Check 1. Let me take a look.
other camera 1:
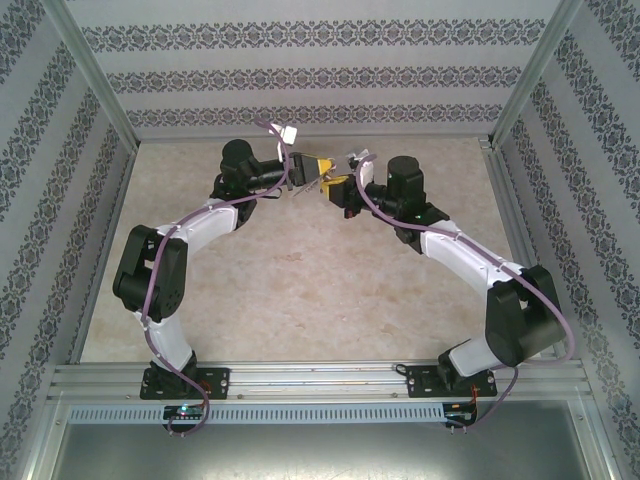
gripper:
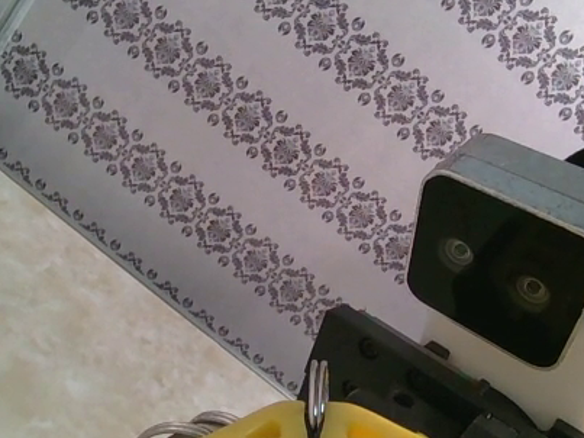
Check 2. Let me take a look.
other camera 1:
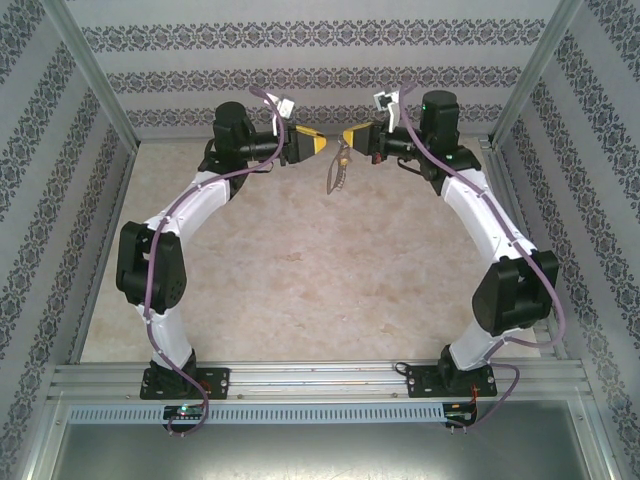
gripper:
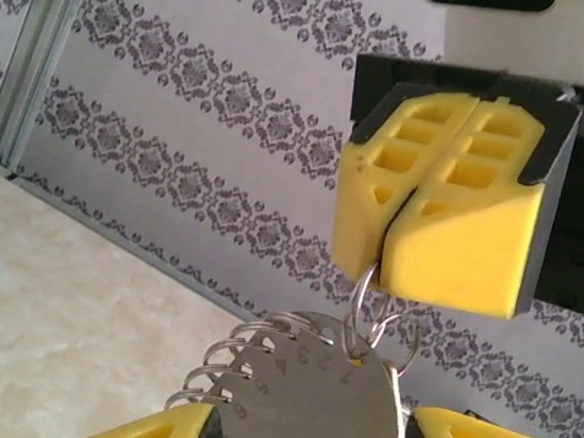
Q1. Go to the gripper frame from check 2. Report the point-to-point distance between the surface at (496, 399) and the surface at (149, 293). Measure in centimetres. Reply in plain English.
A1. Around 49.5cm, point to point.

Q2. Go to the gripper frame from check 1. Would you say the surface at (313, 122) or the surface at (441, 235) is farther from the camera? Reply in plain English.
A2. The surface at (313, 122) is deeper.

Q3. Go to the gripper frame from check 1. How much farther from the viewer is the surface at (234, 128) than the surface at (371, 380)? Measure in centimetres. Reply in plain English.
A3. About 51.6cm.

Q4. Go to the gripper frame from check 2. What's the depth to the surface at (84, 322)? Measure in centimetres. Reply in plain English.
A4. I'd estimate 55.9cm.

